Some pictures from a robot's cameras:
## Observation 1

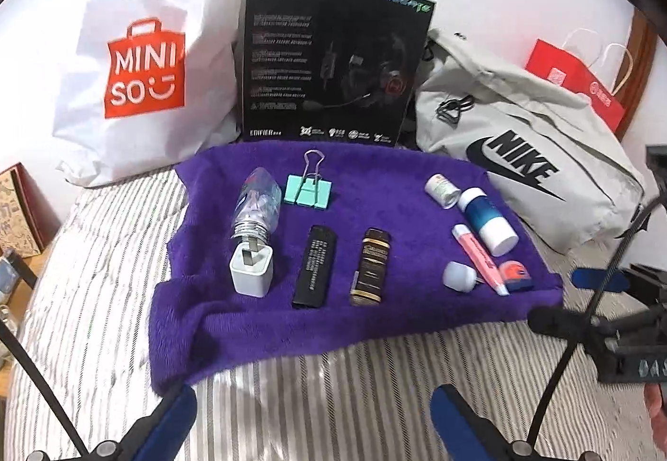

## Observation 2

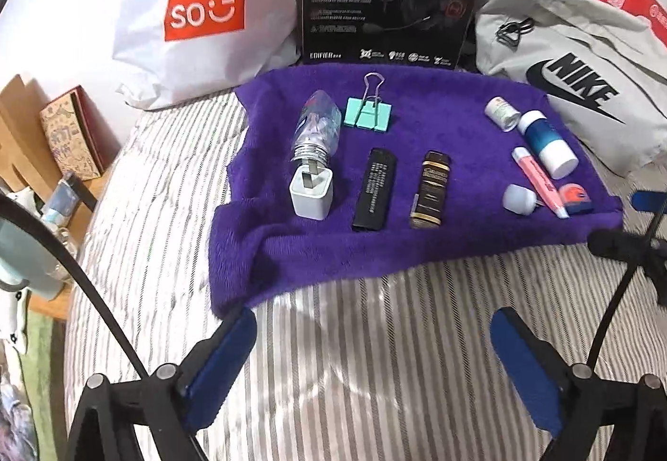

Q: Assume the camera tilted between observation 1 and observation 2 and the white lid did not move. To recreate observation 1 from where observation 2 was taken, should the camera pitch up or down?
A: up
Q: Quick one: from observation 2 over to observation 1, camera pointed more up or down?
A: up
